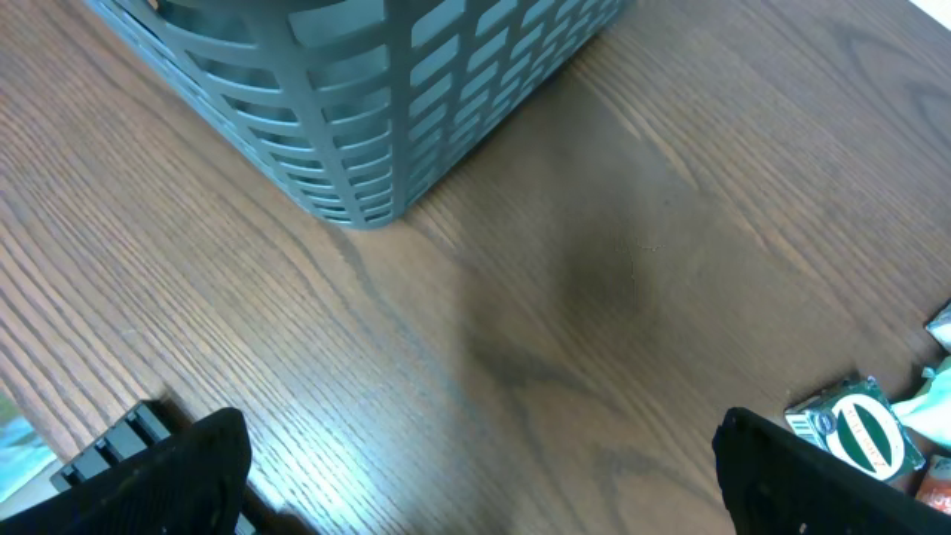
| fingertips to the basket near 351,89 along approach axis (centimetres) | 11 |
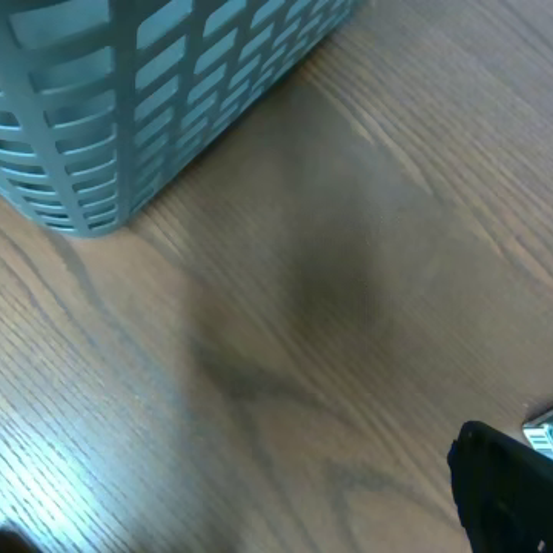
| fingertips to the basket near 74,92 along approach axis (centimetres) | 11 |
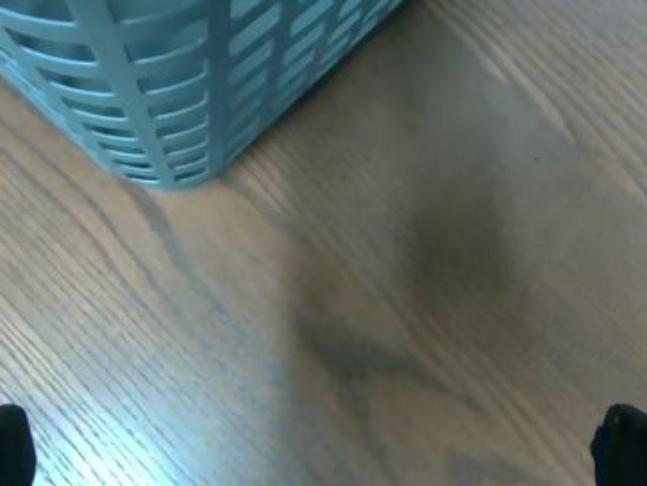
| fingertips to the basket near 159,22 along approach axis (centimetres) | 10 |
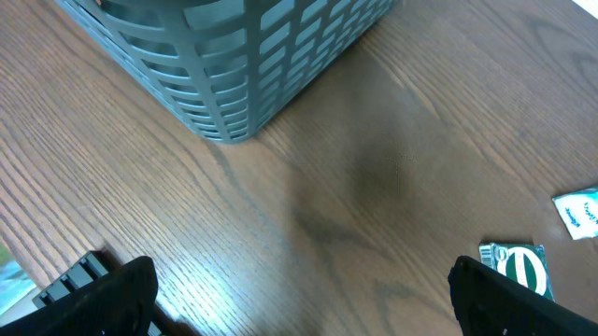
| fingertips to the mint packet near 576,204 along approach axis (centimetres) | 23 |
